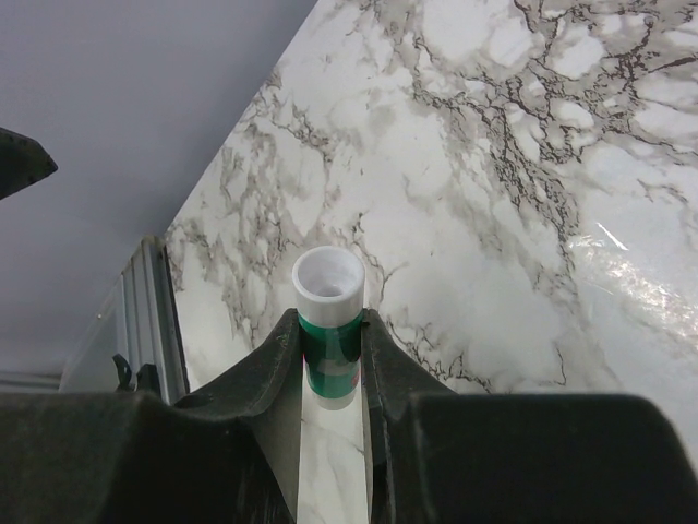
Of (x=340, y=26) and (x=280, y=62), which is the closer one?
(x=340, y=26)

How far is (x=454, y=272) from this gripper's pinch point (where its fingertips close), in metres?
0.093

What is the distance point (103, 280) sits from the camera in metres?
0.569

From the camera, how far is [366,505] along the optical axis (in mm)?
215

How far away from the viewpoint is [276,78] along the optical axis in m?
0.427

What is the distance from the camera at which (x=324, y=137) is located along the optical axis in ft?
1.107

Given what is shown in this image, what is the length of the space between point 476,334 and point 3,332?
0.634 m

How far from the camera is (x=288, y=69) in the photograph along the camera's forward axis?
41.5 centimetres

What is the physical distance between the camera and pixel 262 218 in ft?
1.204

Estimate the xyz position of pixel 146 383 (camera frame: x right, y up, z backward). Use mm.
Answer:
(-199, -116, -412)

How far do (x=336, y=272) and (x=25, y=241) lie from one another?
53.3 centimetres

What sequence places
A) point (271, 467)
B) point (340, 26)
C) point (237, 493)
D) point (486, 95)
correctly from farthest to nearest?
1. point (340, 26)
2. point (486, 95)
3. point (271, 467)
4. point (237, 493)

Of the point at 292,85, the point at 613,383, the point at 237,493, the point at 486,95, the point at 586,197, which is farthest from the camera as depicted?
the point at 292,85

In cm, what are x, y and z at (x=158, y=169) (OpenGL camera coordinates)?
(-22.7, 11.1, -50.0)

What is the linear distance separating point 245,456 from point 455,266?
17.1 cm

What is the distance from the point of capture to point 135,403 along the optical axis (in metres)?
0.040

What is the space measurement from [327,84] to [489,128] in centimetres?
17.6

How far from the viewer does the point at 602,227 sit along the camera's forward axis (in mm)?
176

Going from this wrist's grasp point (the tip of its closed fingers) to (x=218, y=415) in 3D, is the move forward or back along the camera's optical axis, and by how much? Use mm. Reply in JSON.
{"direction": "back", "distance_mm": 83}

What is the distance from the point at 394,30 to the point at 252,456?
1.059 feet

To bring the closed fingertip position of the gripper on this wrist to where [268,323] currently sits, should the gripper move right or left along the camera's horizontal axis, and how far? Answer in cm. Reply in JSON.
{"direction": "left", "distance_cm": 5.5}

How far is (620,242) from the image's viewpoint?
170 millimetres

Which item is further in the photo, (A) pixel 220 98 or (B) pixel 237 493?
(A) pixel 220 98

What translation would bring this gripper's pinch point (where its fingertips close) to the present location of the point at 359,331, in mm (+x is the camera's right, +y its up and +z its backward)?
(8, 0, 22)

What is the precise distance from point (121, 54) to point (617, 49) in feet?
1.380

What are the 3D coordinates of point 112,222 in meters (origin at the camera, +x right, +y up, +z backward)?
(-0.293, 0.052, -0.522)

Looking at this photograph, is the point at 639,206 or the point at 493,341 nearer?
the point at 639,206
